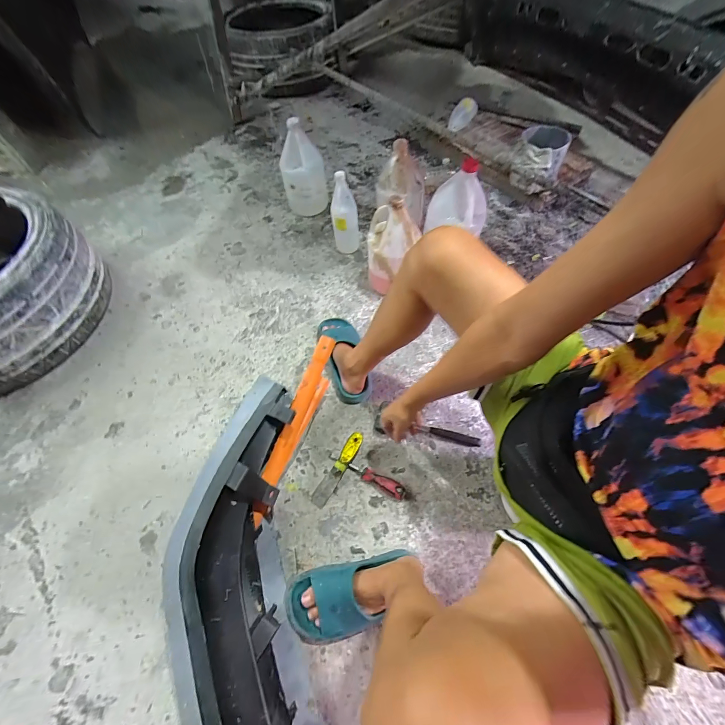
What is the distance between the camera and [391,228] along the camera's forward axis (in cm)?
81.8

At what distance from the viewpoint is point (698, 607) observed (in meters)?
0.29

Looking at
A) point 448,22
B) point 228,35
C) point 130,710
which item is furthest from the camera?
point 448,22

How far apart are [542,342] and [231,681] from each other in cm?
72.0

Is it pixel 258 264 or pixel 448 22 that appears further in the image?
pixel 448 22

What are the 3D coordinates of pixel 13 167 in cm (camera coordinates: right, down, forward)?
(-155.5, -86.7, 140.3)

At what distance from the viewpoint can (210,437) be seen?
0.81 metres

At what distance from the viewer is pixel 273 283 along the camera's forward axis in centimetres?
105.8

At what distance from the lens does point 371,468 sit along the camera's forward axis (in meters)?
0.76

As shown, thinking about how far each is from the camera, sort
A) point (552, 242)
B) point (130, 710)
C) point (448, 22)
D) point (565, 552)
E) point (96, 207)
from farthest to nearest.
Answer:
point (448, 22) > point (96, 207) > point (552, 242) > point (130, 710) > point (565, 552)

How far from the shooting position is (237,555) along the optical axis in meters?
0.61

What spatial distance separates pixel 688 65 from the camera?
108.4 cm

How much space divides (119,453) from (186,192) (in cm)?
111.6

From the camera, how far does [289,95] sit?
1.58 m

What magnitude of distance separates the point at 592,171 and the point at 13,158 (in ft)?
7.93

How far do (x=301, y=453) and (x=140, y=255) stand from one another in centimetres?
95.5

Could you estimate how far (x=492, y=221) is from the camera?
1.16m

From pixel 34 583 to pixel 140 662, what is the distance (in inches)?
11.86

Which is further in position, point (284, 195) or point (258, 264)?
point (284, 195)

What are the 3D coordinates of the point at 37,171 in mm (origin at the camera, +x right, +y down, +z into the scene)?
(-1489, -875, 1440)

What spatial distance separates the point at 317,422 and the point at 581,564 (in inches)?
23.58

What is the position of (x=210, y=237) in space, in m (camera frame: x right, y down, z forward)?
(-0.572, -0.473, 1.188)
